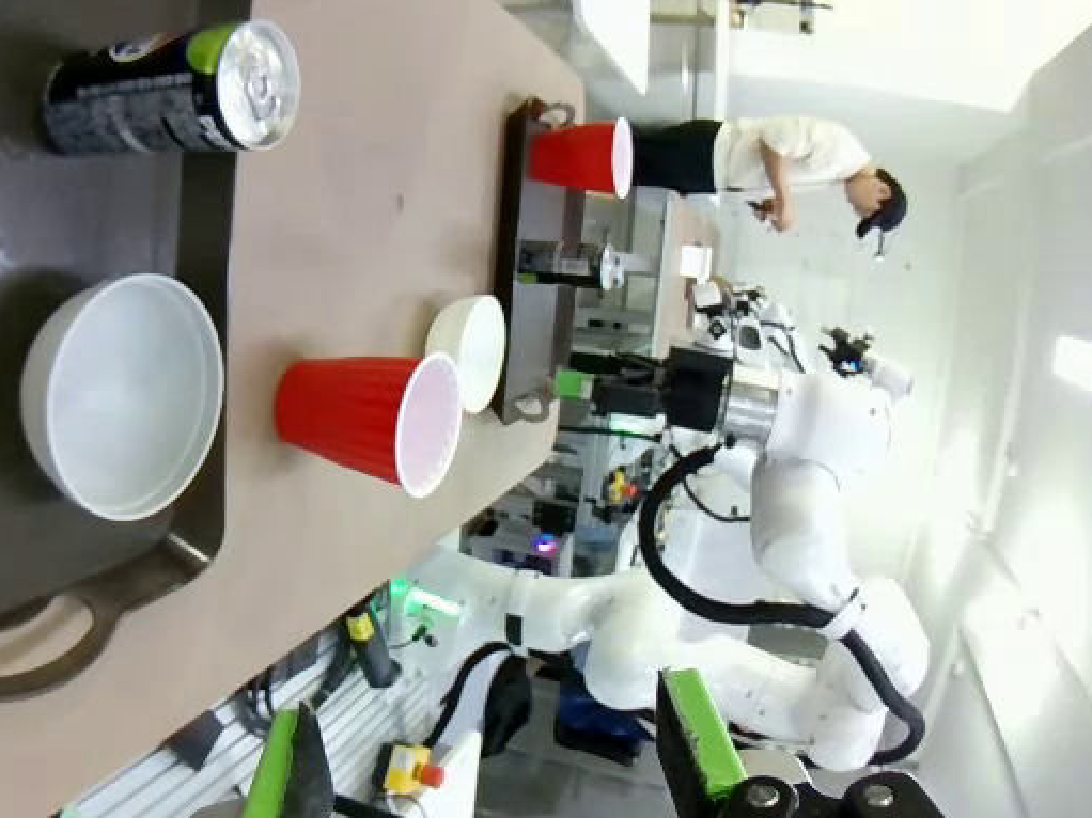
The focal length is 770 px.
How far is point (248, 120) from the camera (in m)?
0.271
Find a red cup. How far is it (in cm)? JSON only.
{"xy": [582, 156], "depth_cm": 89.8}
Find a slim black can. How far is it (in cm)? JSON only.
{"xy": [169, 88], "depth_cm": 25.9}
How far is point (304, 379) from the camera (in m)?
0.525
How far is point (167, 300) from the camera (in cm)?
35.3
